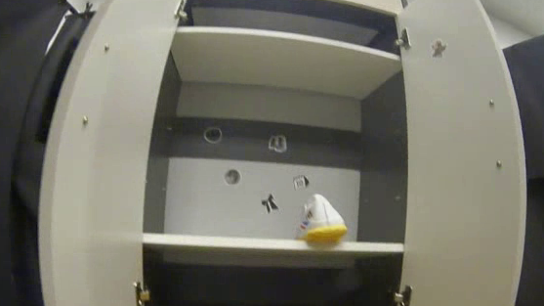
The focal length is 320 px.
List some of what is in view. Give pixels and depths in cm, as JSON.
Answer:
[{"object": "shoe cabinet", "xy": [272, 243], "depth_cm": 44.8}]

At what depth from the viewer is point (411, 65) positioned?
0.551 metres

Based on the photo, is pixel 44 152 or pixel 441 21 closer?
pixel 441 21

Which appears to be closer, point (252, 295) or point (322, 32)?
point (252, 295)

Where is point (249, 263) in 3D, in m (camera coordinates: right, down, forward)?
(-0.053, 0.281, 0.663)

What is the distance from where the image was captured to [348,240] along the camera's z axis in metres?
0.747

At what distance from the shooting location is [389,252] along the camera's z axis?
47.5 centimetres

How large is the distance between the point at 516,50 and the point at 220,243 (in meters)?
1.436

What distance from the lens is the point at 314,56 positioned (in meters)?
0.635

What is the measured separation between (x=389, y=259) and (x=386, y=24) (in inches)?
24.35

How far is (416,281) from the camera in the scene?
0.418 metres

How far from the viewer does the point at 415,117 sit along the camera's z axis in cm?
52.4

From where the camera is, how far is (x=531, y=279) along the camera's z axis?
766 mm

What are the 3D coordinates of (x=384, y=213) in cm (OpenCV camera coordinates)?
(23.3, 13.5, 60.5)

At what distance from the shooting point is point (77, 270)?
23.0 cm

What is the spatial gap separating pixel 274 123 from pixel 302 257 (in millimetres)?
382

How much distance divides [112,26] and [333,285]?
2.381 ft
